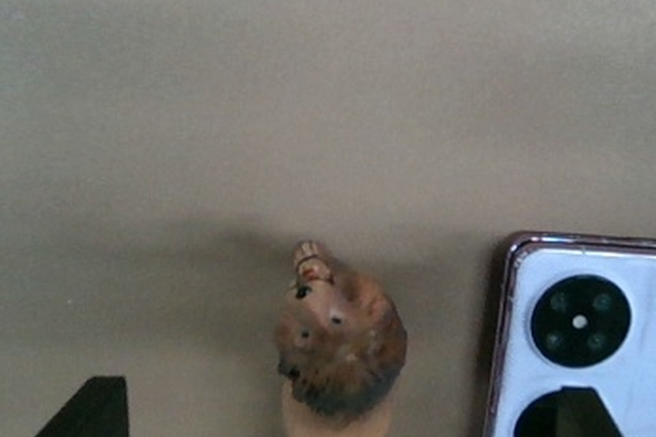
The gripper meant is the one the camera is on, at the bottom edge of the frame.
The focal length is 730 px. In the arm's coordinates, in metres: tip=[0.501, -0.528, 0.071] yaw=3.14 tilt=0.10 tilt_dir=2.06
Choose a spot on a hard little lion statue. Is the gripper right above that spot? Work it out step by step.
Hard little lion statue: pixel (340, 332)
Where the gripper would land: (345, 396)
Error right in the picture ≈ -0.001 m
Error up in the picture ≈ 0.017 m
Picture right, in the arm's axes = (cos(yaw), sin(yaw)) = (cos(3.14), sin(3.14)) = (-1.000, 0.002)
Picture up, in the arm's axes = (-sin(yaw), cos(yaw)) = (-0.002, -1.000)
Move = error right × picture right + error up × picture up = -0.001 × (-1.000, 0.002) + 0.017 × (-0.002, -1.000) = (0.001, -0.017) m
New position = tip + move = (0.501, -0.528) + (0.001, -0.017) = (0.502, -0.545) m
Length of the move = √(0.001² + (-0.017)²) = 0.017 m
Lined up (within 0.02 m)? 0.017 < 0.02, so yes
